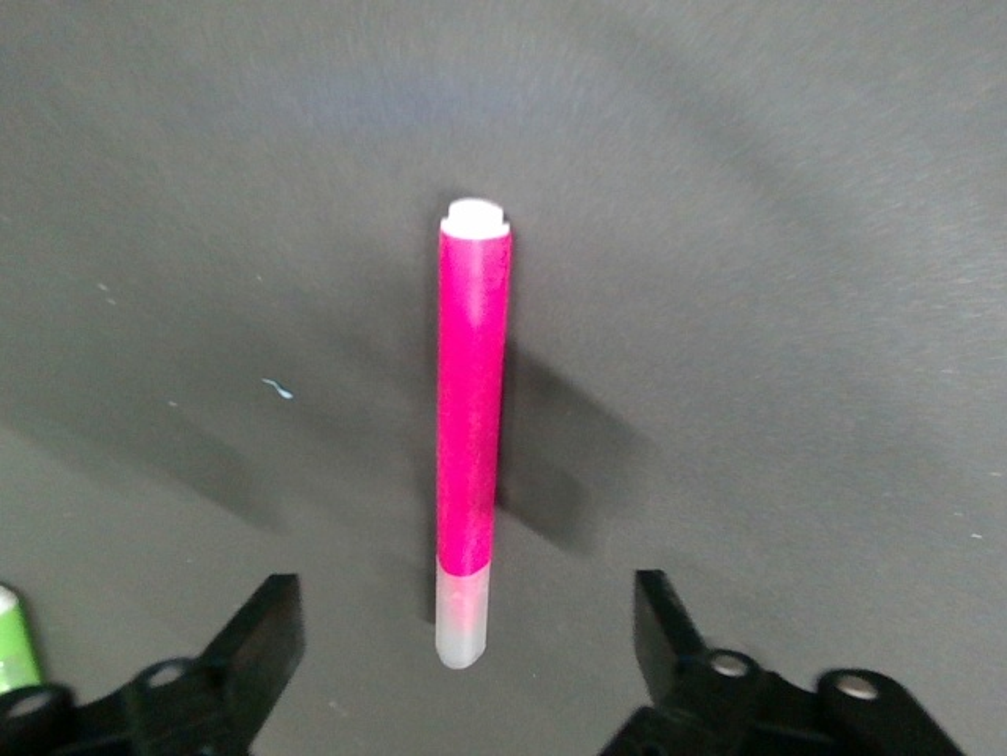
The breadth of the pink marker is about 1.5 centimetres.
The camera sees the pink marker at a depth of 13.6 centimetres.
